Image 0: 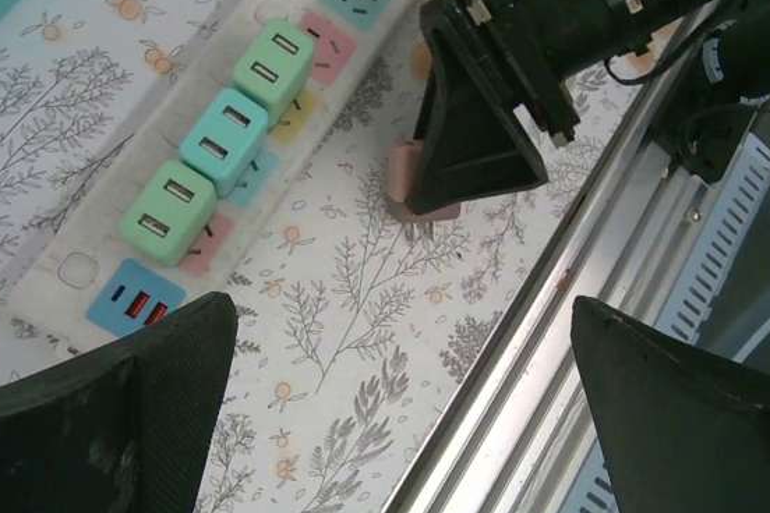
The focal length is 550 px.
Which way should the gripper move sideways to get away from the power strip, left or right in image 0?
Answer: right
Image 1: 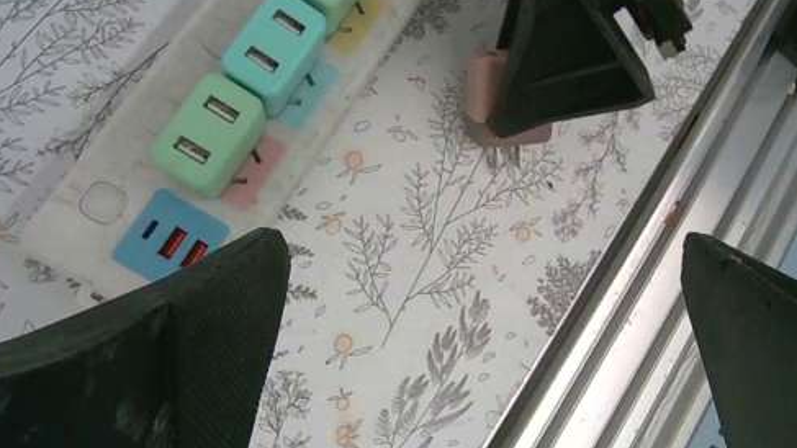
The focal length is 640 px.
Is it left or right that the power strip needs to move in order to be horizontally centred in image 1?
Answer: right
